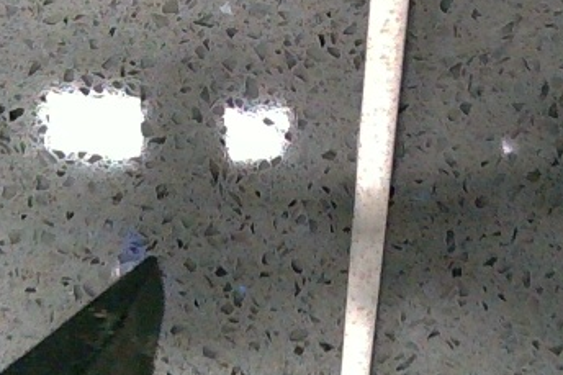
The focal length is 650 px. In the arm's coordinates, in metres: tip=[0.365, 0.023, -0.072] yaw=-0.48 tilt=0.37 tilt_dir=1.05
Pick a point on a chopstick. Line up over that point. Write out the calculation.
Chopstick: at (383, 58)
Spot straight below the gripper: (388, 222)
Offset right in the picture ≈ -0.002 m
Offset up in the picture ≈ 0.032 m
Picture right, in the arm's axes = (cos(yaw), sin(yaw)) = (cos(-0.48), sin(-0.48)) = (0.887, -0.462)
Picture up, in the arm's axes = (-sin(yaw), cos(yaw)) = (0.462, 0.887)
Move = offset right × picture right + offset up × picture up = -0.002 × (0.887, -0.462) + 0.032 × (0.462, 0.887) = (0.013, 0.029) m
Goal = tip + move = (0.365, 0.023) + (0.013, 0.029) = (0.378, 0.052) m
Distance to move = √(0.013² + 0.029²) = 0.032 m
Lined up before the move (within 0.02 m)? 0.032 ≥ 0.02, so no
